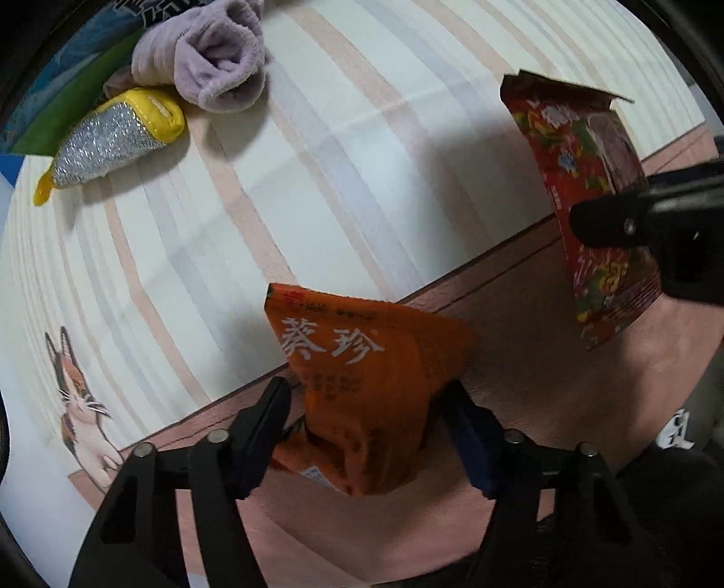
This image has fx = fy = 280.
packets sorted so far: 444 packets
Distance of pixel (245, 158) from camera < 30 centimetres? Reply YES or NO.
YES.

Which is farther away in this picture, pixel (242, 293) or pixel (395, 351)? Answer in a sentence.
Pixel (242, 293) is further.

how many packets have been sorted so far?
444 packets

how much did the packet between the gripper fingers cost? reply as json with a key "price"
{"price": "can't tell from the photo"}

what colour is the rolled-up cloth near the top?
light purple

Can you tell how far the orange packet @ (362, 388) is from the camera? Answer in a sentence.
It's roughly 10.0 centimetres from the lens.

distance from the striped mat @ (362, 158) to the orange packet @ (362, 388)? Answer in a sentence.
It's about 10.6 centimetres.

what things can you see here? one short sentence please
there are two snack-like packets, a rolled cloth, a silver and yellow object, a striped surface with a cat picture, and black gripper parts.

